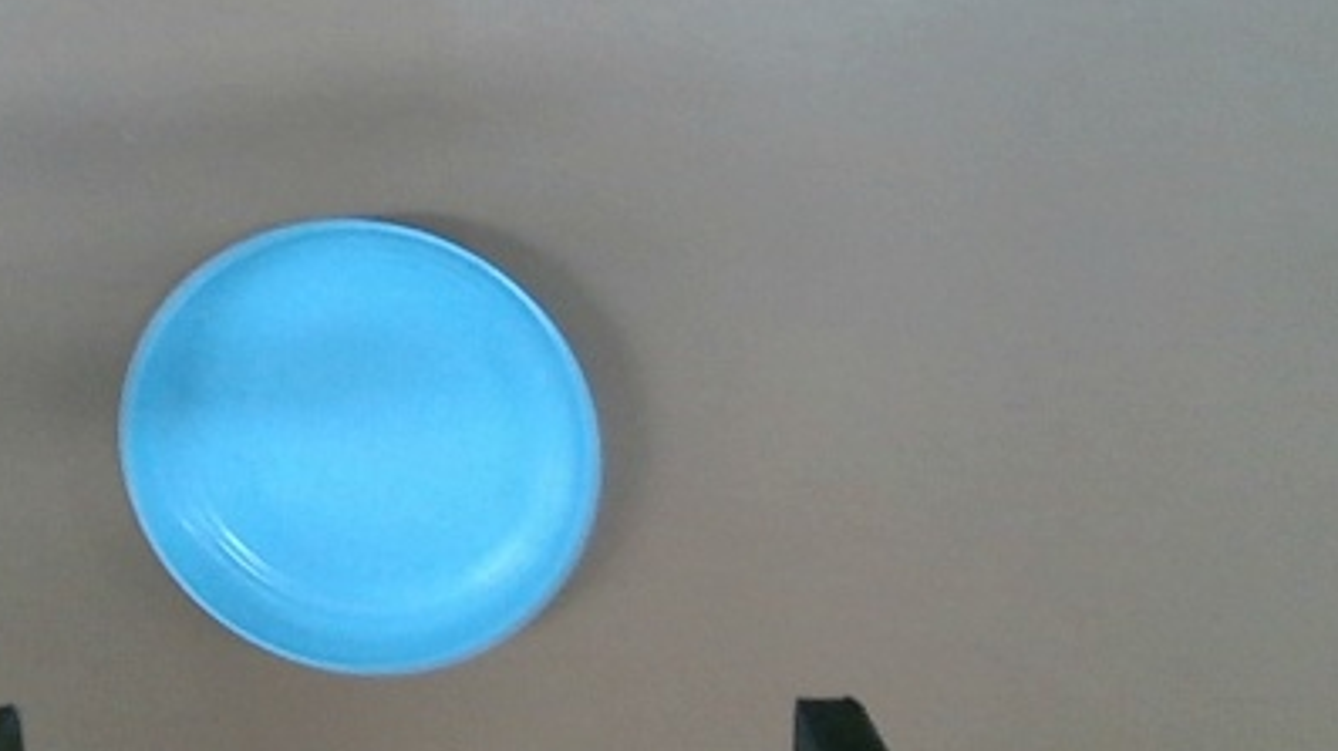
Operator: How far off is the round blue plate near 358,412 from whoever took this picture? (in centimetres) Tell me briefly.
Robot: 55.3 cm.
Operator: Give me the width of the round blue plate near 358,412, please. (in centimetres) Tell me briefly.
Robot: About 19.8 cm, judging by the image.
